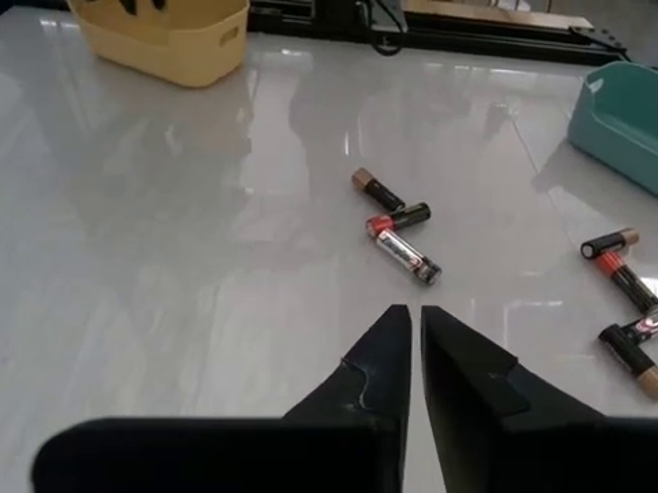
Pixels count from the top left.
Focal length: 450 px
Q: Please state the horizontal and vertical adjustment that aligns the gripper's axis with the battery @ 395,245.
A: right 0.6 centimetres, then down 4.9 centimetres
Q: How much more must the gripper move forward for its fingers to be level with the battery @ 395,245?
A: 19.0 centimetres
